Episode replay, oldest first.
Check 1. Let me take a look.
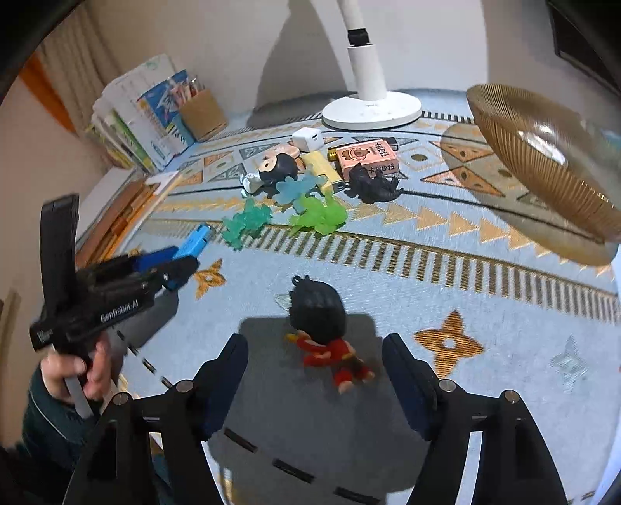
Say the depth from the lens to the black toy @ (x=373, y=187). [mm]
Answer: 188
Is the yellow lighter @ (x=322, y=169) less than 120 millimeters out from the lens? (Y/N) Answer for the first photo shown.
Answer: N
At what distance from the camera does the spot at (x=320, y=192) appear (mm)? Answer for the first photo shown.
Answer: 223
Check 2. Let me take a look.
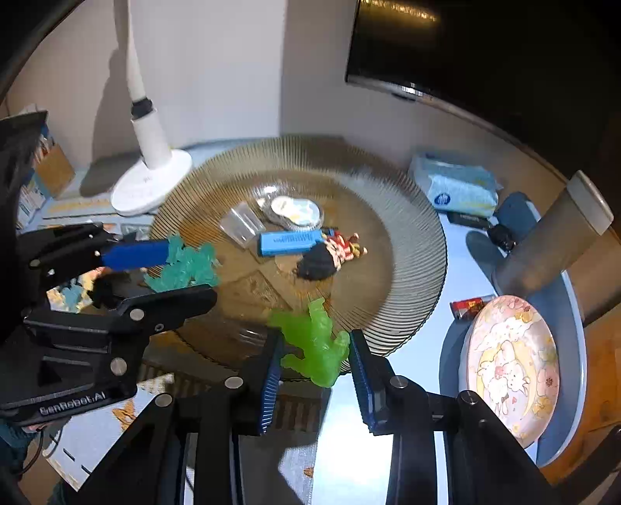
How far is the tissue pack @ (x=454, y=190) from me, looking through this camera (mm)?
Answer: 280
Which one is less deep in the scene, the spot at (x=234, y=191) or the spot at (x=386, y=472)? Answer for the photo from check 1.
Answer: spot at (x=386, y=472)
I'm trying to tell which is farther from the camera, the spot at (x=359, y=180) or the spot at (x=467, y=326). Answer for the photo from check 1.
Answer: spot at (x=359, y=180)
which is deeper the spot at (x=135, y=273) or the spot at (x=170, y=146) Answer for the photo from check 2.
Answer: spot at (x=170, y=146)
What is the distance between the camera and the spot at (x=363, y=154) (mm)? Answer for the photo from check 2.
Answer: 251
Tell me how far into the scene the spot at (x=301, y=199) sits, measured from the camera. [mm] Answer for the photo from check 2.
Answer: 276
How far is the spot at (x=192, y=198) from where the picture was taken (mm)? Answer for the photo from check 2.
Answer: 224
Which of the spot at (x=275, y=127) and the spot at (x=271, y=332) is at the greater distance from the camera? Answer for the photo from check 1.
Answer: spot at (x=275, y=127)
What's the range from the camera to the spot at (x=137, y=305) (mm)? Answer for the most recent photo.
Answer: 87
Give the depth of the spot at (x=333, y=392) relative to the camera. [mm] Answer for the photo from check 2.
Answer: 190
